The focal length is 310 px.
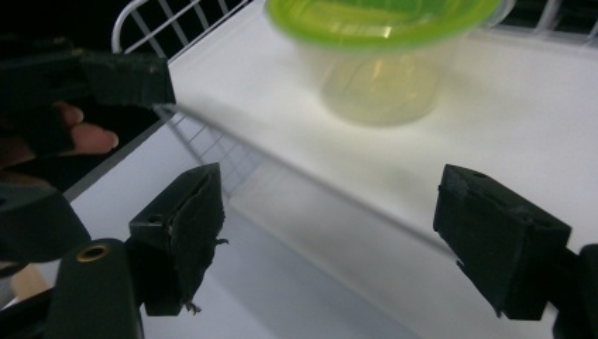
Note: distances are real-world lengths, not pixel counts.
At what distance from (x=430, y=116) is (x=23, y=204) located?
0.614 feet

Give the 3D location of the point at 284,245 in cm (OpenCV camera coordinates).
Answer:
(-1.6, 8.7, 35.1)

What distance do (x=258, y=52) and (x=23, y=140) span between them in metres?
0.166

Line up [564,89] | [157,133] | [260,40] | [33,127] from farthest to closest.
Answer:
[157,133]
[260,40]
[564,89]
[33,127]

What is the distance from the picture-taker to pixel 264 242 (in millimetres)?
367

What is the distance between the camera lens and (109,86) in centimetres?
14.8

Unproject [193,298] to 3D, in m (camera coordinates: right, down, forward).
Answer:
(-0.119, 0.147, 0.346)

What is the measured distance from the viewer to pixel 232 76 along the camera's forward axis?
0.237m

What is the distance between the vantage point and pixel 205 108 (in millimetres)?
220

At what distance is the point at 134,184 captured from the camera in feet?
1.540

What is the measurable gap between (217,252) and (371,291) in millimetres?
186

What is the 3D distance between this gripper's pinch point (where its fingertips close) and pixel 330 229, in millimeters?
244

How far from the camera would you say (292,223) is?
0.362 m

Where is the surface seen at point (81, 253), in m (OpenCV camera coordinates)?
(-0.044, 0.017, 0.061)

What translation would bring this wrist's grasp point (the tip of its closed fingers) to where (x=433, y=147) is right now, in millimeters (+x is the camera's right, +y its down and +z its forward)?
(67, -19, 58)

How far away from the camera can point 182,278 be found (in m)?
0.069

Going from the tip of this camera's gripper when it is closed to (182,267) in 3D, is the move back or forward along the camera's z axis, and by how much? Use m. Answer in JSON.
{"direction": "back", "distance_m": 0.043}

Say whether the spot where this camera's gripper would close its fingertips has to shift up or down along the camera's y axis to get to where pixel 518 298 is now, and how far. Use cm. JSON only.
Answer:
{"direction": "down", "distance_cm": 2.2}

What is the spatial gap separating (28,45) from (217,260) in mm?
279

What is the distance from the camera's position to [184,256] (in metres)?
0.070

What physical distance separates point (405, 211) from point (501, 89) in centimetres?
10.8

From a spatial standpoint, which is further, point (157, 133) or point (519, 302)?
point (157, 133)

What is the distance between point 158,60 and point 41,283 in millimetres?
429

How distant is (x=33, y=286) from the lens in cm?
40.6

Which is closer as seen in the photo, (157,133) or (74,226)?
(74,226)

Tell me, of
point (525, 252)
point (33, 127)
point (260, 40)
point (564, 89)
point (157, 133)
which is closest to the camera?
point (525, 252)

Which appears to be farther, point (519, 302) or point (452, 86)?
point (452, 86)
